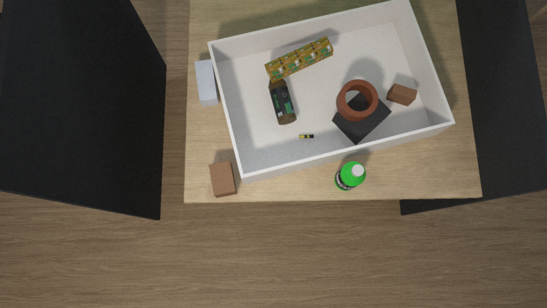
> Give me the range from the camera to the box at column 401, row 95.
112.4 cm
> Give me the range from the camera to pixel column 243, row 105.
117.1 cm
> Give me the range from the camera to pixel column 221, row 92.
105.4 cm
> Give me the range from the camera to pixel column 271, row 42.
116.8 cm
> Give me the range from the camera to pixel column 351, row 38.
122.9 cm
